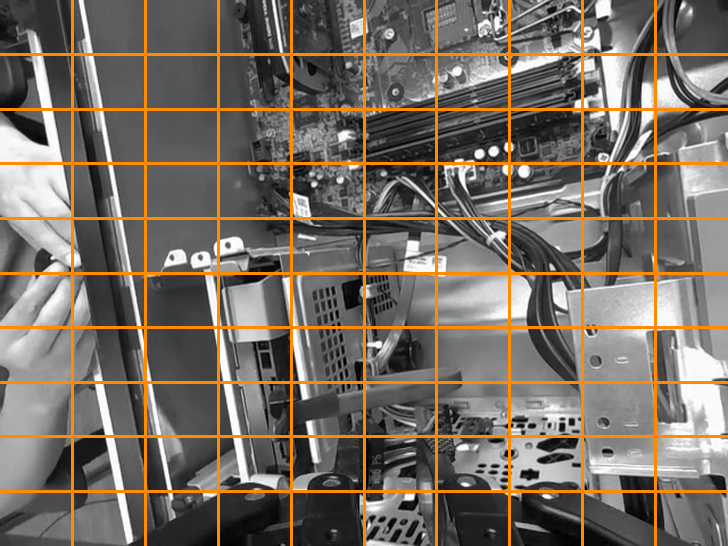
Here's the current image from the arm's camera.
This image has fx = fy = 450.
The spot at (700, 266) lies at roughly 12.3 cm from the camera.
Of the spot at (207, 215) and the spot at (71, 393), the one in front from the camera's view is the spot at (207, 215).
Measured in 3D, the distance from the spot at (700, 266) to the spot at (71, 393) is 59.3 cm.
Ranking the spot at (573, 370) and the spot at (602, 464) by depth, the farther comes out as the spot at (573, 370).
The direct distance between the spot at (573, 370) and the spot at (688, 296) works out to 5.9 cm.
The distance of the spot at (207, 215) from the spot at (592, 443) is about 24.8 cm.
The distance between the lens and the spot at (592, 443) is 14.5 cm.
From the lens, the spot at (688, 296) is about 13.0 cm away.
